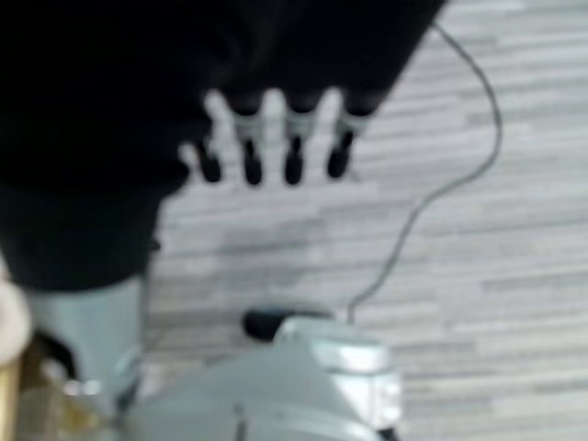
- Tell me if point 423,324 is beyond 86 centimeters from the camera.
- no
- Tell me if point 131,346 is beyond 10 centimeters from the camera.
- yes
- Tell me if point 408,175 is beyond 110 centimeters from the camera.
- no
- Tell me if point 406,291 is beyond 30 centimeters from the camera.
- yes
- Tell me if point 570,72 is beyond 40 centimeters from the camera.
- yes
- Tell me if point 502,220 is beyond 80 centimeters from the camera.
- no
